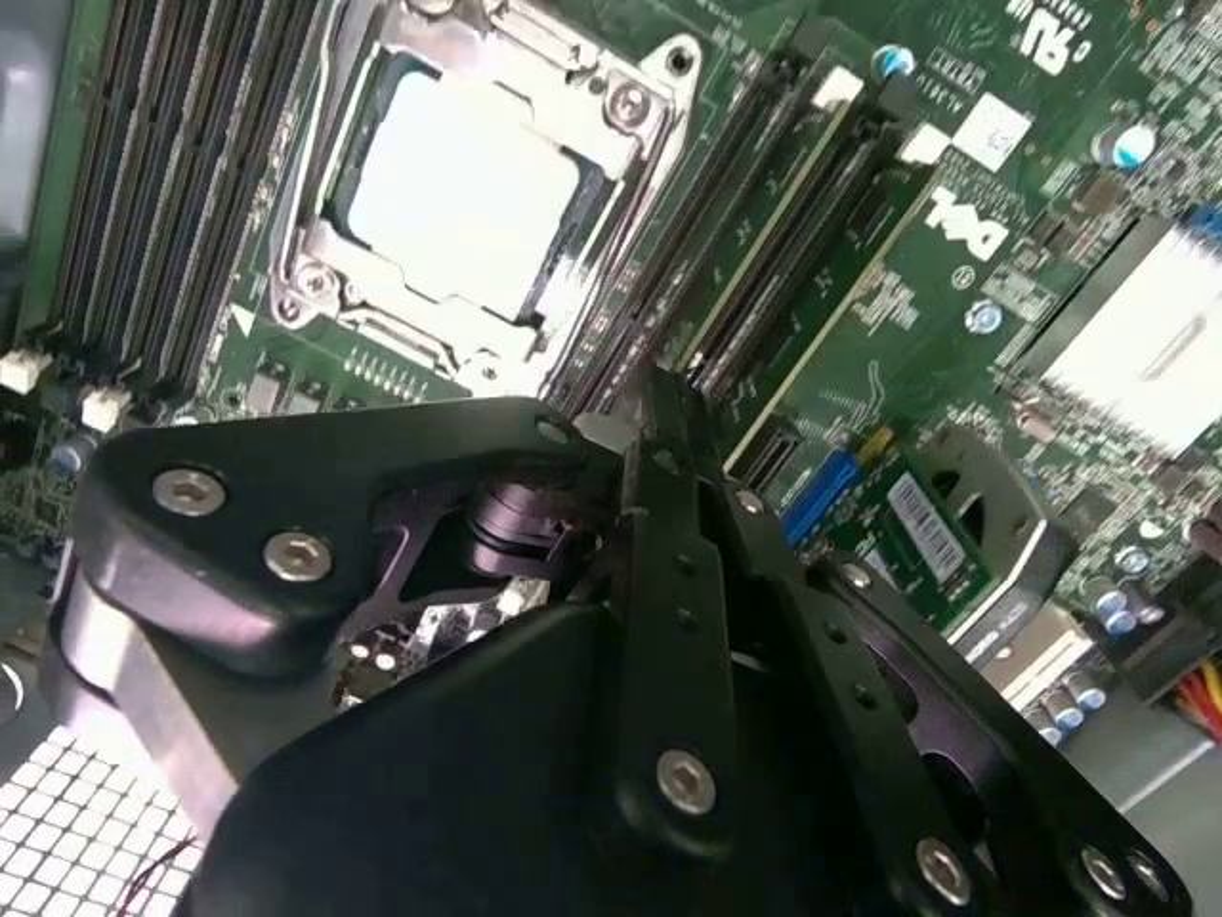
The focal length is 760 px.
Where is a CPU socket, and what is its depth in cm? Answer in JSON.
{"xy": [489, 163], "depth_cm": 16.4}
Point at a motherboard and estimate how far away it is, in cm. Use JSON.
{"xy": [1033, 262], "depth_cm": 17.6}
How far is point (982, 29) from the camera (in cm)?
15.5
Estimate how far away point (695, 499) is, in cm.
11.7
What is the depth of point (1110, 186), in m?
0.164
